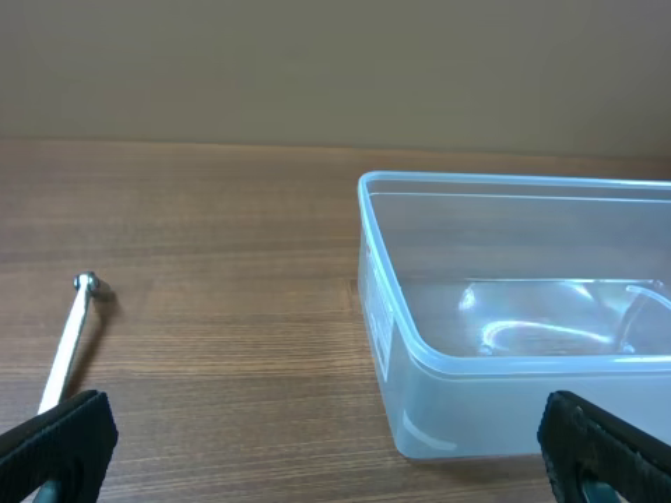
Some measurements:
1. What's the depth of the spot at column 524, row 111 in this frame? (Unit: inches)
24.2 in.
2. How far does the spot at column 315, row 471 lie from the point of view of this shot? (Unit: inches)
9.8 in.
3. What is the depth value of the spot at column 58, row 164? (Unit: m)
0.511 m.
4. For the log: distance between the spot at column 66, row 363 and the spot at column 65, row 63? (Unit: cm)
40.1 cm.
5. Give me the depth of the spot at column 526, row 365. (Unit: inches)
7.9 in.
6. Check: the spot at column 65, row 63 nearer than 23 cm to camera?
No.
